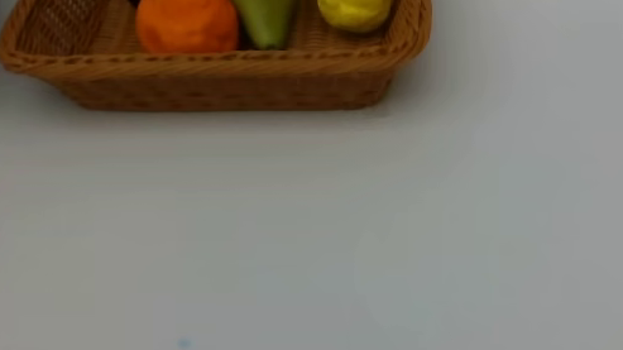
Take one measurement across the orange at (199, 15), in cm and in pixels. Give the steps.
True size ≈ 7.2 cm
Opposite edges: (137, 15), (236, 15)
Size in pixels = 236 - 137 = 99 px
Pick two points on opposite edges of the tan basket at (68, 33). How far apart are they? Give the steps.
True size ≈ 29.2 cm
Opposite edges: (9, 19), (430, 6)
Size in pixels = √((430 - 9)² + (19 - 6)²) = 421 px
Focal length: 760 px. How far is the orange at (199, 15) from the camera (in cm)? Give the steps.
Depth = focal length · true size / size in pixels = 760 · 7.2 / 99 = 55.3 cm
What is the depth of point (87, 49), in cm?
60.6
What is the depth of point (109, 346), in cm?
43.5
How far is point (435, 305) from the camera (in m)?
0.438
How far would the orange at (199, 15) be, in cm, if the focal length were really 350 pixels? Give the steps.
Depth = focal length · true size / size in pixels = 350 · 7.2 / 99 = 25.5 cm
